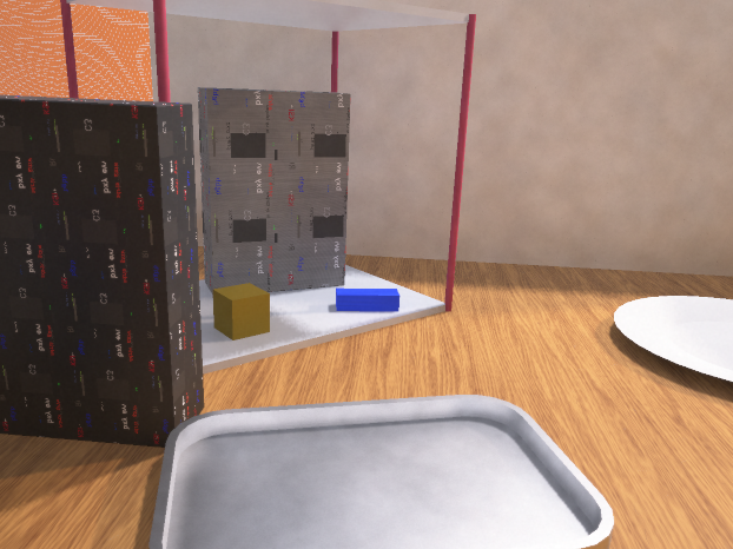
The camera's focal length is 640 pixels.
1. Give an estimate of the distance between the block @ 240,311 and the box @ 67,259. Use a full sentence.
The 3D distance between the block @ 240,311 and the box @ 67,259 comes to 21.0 cm.
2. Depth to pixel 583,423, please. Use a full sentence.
By my estimate, pixel 583,423 is 48.2 cm from the camera.
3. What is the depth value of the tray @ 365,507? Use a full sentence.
From the viewpoint of this photo, the tray @ 365,507 is 37.0 cm away.
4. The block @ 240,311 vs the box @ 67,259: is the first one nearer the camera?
no
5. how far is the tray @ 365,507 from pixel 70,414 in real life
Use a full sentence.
distance from pixel 70,414 to the tray @ 365,507 is roughly 21.0 cm
